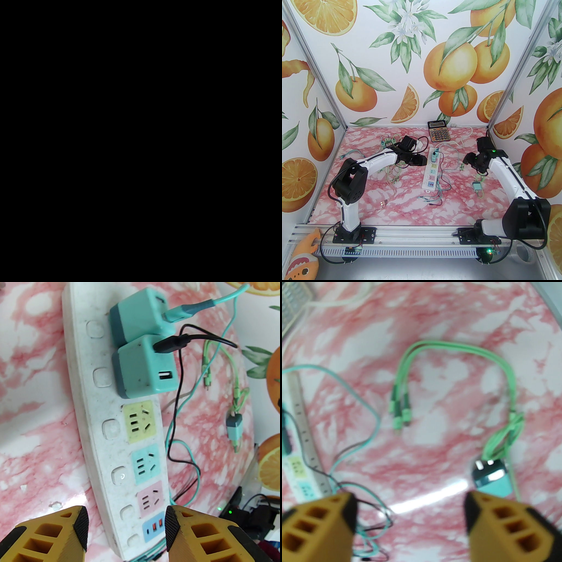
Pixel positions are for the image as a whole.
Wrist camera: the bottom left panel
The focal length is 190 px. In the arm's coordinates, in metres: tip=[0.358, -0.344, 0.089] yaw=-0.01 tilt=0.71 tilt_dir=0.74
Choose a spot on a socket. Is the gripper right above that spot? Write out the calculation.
Socket: pixel (132, 428)
Going straight down, the gripper lands at: (68, 471)
Error right in the image: about 0.049 m
Error up in the image: about 0.039 m
Image right, in the arm's axes = (cos(yaw), sin(yaw)) = (cos(-0.01), sin(-0.01)) = (1.000, -0.010)
Image up, in the arm's axes = (-sin(yaw), cos(yaw)) = (0.010, 1.000)
Move = error right * image right + error up * image up = 0.049 * (1.000, -0.010) + 0.039 * (0.010, 1.000) = (0.049, 0.039) m
Target = tip + move = (0.358, -0.344) + (0.049, 0.039) = (0.407, -0.305) m
Distance to move = sqrt(0.049^2 + 0.039^2) = 0.063 m
Lined up (within 0.02 m)? 0.063 >= 0.02, so no
